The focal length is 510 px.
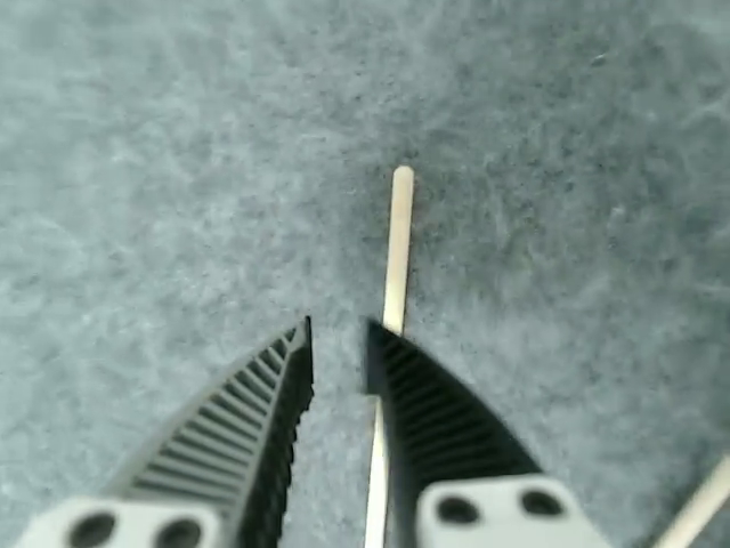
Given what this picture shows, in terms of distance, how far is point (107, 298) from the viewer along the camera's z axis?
0.167 metres

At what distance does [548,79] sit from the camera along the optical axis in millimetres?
132

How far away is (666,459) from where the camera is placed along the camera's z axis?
0.464 feet

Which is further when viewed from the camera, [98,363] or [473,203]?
[98,363]

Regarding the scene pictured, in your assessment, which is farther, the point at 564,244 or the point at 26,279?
the point at 26,279

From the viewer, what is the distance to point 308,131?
0.147 metres

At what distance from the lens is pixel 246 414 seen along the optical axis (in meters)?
0.096

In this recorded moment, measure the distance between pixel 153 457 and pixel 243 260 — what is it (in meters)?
0.079

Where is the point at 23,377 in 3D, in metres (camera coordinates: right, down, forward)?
(-0.118, 0.035, 0.179)

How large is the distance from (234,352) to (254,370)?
5.4cm

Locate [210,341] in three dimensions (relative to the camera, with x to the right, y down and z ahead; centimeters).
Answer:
(-4.8, 2.1, 16.2)

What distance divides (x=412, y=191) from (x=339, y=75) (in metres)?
0.038

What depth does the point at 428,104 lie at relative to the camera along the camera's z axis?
0.457ft

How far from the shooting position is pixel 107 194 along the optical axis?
0.531 ft

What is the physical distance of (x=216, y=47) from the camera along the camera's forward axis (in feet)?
0.489

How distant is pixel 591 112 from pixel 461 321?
6.4 centimetres

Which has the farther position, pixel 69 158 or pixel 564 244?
pixel 69 158

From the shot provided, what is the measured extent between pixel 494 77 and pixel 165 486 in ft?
0.393

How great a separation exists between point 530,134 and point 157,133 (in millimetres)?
108

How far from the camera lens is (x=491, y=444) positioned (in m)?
0.088

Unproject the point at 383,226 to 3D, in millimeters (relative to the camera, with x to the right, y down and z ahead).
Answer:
(6, -14, 146)
